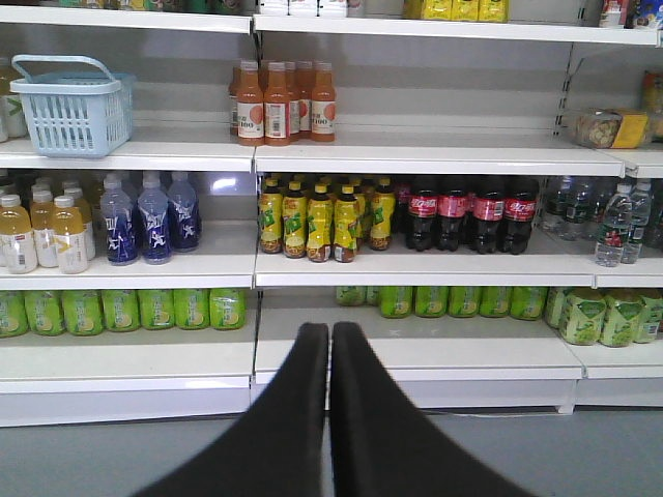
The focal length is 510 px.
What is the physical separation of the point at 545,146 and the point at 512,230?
0.239 m

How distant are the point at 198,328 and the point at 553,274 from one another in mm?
983

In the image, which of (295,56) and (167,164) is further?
(295,56)

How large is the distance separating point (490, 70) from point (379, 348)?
845 millimetres

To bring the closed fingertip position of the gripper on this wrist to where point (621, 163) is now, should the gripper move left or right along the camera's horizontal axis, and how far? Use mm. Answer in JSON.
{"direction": "right", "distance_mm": 696}

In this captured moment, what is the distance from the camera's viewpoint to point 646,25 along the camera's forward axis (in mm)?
1146

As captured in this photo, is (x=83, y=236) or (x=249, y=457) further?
(x=83, y=236)

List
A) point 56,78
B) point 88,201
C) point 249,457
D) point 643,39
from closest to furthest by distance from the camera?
point 249,457 → point 643,39 → point 56,78 → point 88,201

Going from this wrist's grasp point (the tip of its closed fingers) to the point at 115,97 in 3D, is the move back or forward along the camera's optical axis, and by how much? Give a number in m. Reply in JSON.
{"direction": "forward", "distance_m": 1.003}

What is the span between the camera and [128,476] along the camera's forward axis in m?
1.182

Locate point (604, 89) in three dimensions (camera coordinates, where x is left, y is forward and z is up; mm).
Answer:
(-804, 1508, 414)

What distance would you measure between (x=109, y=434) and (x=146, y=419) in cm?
9.4

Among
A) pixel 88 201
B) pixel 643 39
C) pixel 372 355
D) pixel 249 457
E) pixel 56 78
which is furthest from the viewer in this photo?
pixel 88 201

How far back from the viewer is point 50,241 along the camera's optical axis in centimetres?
123.3

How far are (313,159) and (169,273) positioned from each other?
0.454 metres

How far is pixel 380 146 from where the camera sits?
1320 mm

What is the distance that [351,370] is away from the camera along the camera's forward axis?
9.3 centimetres

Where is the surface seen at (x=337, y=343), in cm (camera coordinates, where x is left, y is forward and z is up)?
(-0.2, 10.5, -2.3)

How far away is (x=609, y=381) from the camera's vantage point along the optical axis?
140.7 cm

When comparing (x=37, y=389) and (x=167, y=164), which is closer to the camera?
(x=167, y=164)

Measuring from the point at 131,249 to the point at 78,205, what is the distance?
0.159 meters

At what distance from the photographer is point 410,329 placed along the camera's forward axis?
150.0cm

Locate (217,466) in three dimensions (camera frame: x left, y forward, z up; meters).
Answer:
(0.014, 0.064, -0.029)

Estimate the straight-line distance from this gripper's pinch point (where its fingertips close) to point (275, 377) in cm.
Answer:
3.3

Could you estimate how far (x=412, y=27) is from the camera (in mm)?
1072

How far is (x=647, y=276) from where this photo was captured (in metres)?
1.352

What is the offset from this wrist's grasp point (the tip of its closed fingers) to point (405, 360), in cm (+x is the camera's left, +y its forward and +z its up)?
(-20.4, 124.7, -31.6)
